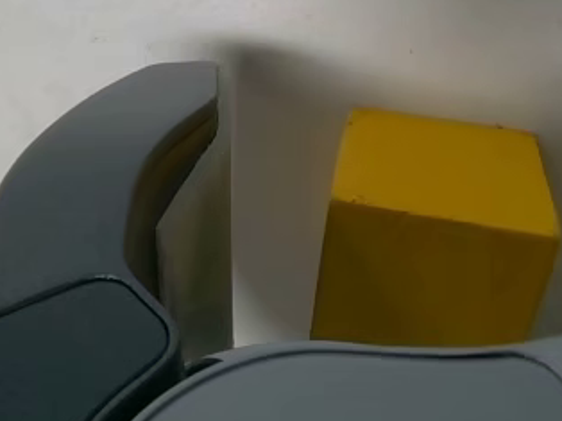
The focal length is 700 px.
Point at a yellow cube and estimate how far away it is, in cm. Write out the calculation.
Position in the image: (442, 230)
Endpoints: (328, 221), (555, 255)
Size in pixels = √((555 - 328)² + (255 - 221)²) = 230 px
Physical size ≈ 3.6 cm
Depth = focal length · physical size / size in pixels = 700 · 3.6 / 230 = 11.0 cm
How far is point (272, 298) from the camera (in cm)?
18.4
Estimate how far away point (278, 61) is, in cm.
15.0
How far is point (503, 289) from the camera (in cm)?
11.5
